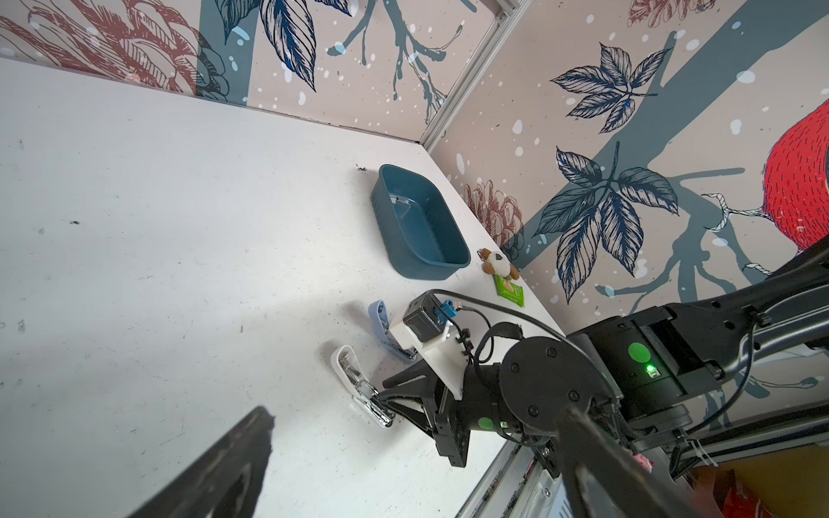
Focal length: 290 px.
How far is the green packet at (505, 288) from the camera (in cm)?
69.4
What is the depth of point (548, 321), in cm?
72.6
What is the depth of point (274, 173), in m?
0.505
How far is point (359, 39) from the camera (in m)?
0.642
